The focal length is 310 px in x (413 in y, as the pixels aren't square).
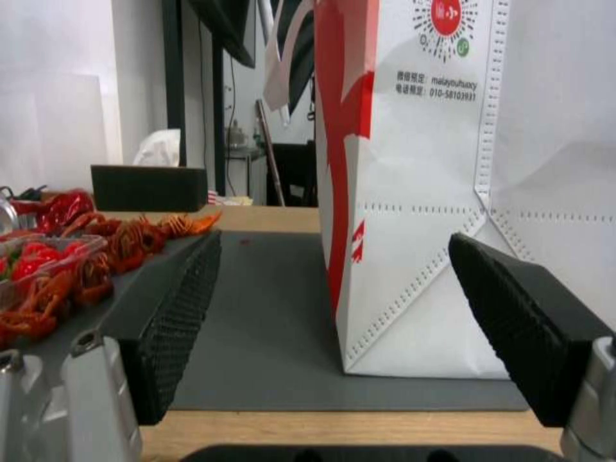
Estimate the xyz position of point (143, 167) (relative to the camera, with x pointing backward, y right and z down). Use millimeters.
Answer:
(-705, -378, -105)

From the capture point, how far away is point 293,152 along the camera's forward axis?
2707 mm

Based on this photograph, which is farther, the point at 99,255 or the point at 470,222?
the point at 99,255

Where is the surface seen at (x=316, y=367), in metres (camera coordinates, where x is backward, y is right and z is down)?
(-0.235, 0.005, 0.079)

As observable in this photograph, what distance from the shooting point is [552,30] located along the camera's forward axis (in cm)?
19.5

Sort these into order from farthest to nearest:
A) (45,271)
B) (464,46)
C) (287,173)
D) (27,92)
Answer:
(287,173), (27,92), (45,271), (464,46)

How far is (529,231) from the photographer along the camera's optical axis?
0.22 meters

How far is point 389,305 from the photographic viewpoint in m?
0.22

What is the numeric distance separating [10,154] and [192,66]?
1.878 feet

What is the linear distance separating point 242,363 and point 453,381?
158 millimetres

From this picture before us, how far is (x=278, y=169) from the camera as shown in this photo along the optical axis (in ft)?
9.02

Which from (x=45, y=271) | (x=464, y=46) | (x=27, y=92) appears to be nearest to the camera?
(x=464, y=46)

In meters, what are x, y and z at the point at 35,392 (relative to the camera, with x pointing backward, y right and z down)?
(-0.074, -0.066, 0.030)

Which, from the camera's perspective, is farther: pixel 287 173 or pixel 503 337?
pixel 287 173

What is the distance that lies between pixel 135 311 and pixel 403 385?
0.629 feet

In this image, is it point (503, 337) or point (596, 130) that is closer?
point (503, 337)

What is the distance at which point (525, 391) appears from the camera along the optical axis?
0.09m

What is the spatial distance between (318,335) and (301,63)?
1223 millimetres

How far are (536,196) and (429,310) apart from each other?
0.10 m

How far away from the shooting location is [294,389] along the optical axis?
0.699 feet

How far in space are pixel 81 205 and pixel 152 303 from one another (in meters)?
0.58

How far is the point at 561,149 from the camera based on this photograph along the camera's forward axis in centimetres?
21.1

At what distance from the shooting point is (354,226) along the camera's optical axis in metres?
0.21
